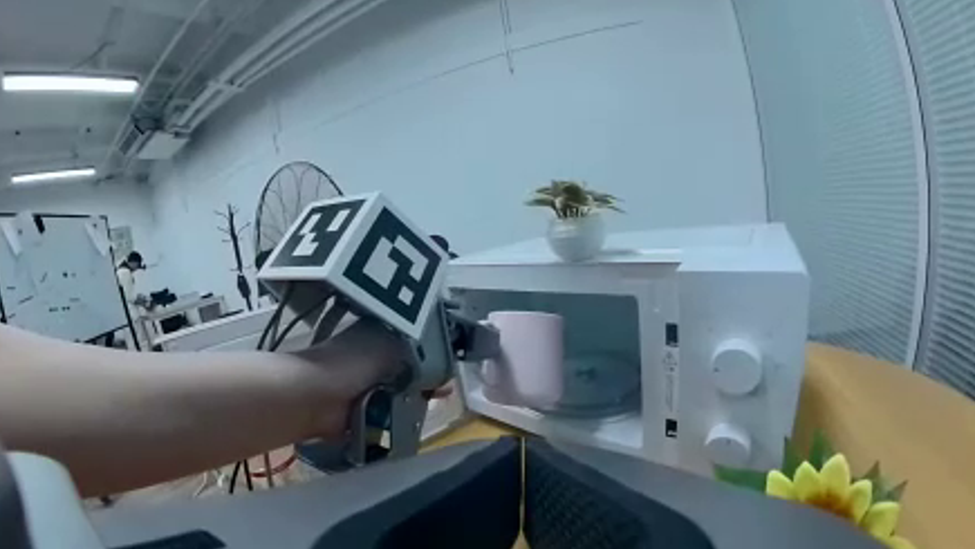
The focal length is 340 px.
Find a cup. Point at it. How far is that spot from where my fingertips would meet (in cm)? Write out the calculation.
Where the fingertips would meet: at (509, 427), depth: about 10.7 cm
Cup: at (527, 373), depth: about 29.9 cm
Ahead = object depth - fingertip depth = 29.9 - 10.7 = 19.2 cm
Right of the fingertips: about 0.5 cm
Down from the fingertips: about 4.2 cm
Distance = sqrt(ahead^2 + right^2 + down^2) = sqrt(19.2^2 + 0.5^2 + 4.2^2) = 19.7 cm
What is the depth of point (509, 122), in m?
2.11
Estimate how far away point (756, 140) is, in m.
1.62
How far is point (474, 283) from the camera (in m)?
0.44
